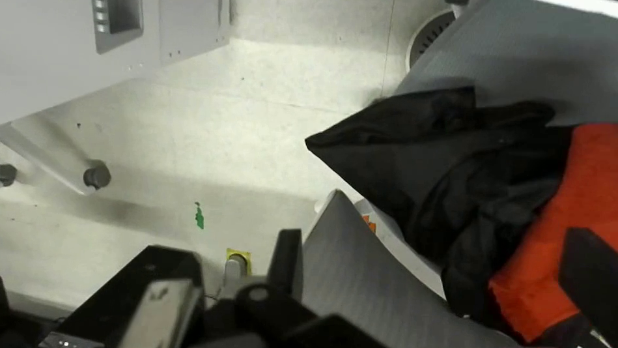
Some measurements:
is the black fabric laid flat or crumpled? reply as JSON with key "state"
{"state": "crumpled"}
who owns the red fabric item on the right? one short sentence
Can't tell who owns it from the photo.
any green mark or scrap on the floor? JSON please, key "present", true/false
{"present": true}
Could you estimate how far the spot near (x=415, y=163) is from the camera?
approx. 0.614 metres
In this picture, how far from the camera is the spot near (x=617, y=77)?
approx. 0.562 metres
